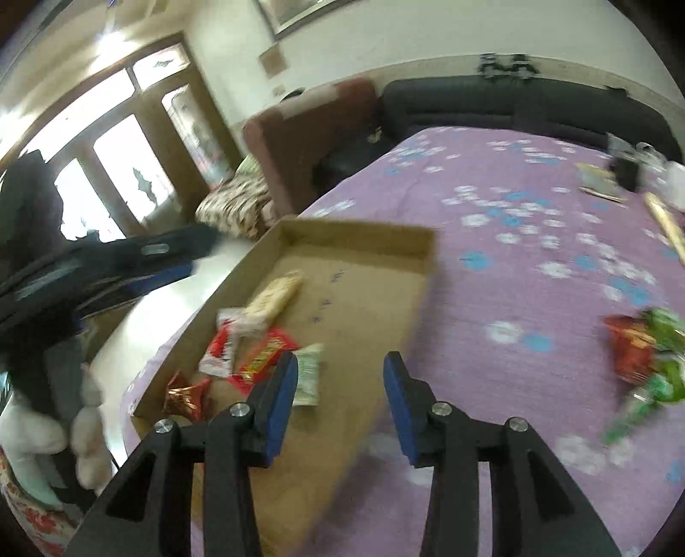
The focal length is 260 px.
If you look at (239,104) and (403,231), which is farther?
(239,104)

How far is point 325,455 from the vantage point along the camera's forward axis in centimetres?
15.5

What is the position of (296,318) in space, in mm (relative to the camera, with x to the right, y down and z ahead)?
(-43, 27, 249)

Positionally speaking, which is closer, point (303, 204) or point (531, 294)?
point (531, 294)

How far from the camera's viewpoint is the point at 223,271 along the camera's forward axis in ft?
6.505

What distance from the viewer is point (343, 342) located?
0.708ft

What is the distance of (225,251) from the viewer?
2.204 meters

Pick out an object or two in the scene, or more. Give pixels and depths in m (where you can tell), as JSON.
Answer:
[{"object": "yellowish box", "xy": [663, 223]}, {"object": "shallow cardboard tray", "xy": [355, 236], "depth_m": 0.280}, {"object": "pale bar", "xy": [274, 300], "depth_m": 0.257}]

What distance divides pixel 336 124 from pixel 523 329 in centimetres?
150.7

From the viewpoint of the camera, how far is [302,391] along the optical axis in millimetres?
182

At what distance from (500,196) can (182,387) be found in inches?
17.10

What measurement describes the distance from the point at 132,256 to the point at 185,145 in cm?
325.9

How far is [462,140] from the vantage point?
45.2cm

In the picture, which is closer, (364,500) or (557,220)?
(364,500)

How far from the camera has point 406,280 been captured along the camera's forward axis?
0.242 meters

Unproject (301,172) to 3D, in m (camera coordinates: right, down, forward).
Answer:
(-0.213, -0.619, 1.284)

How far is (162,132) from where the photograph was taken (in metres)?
2.019

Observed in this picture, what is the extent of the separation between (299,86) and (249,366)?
2.418 m
